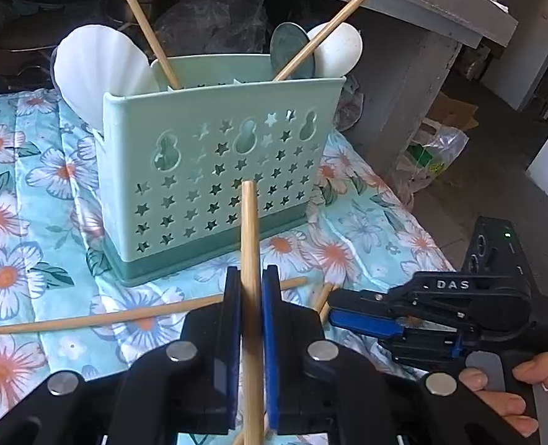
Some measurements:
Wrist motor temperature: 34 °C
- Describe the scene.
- A pale green holder with star-shaped holes stands on a blue floral cloth, with utensils and sticks in it. More wooden sticks are in front of it, one of them upright at the black gripper. A hand holds a black device at the right, and a plastic bag and cardboard are in the background.
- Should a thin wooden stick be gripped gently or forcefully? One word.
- Gently
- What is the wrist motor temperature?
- The wrist motor temperature is 34 °C.
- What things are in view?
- Green holder, white utensils, wooden sticks, floral cloth, black gripper, hand, plastic bag
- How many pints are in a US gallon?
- Eight pints
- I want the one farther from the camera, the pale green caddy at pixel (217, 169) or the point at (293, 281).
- The point at (293, 281)
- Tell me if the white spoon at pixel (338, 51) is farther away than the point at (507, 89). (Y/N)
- N
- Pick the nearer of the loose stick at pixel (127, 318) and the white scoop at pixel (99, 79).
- The white scoop
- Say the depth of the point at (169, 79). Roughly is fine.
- 24cm
